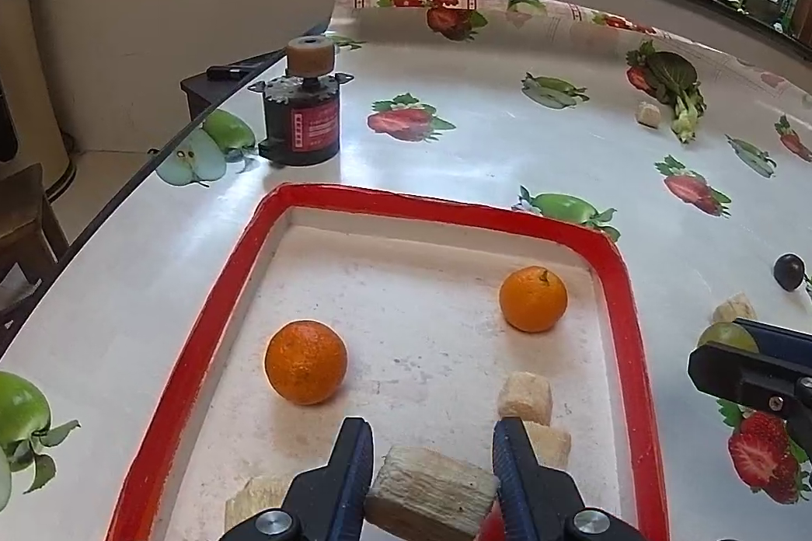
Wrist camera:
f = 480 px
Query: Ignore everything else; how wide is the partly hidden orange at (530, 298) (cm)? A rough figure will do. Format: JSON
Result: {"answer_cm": 3}
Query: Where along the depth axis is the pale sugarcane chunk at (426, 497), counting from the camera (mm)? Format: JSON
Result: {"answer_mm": 103}
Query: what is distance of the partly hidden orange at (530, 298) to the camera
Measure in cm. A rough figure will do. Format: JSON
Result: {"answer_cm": 23}
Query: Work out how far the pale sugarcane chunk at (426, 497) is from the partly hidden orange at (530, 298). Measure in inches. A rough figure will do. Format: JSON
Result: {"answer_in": 6}
